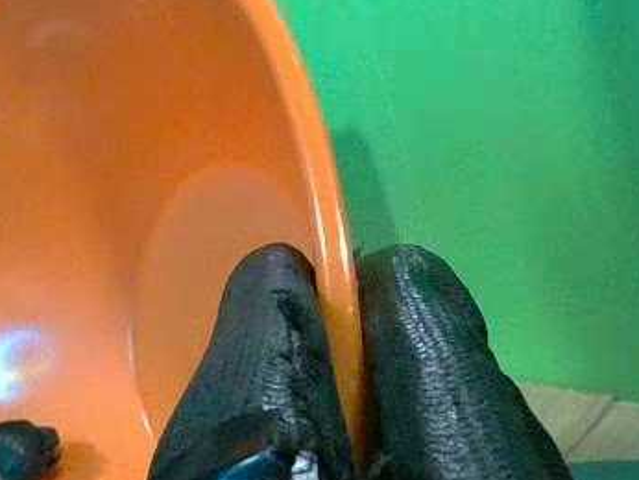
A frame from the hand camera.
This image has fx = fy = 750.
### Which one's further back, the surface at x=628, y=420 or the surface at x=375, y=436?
The surface at x=628, y=420.

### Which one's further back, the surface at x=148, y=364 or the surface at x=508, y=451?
The surface at x=148, y=364.

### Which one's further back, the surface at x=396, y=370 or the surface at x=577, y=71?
The surface at x=577, y=71.

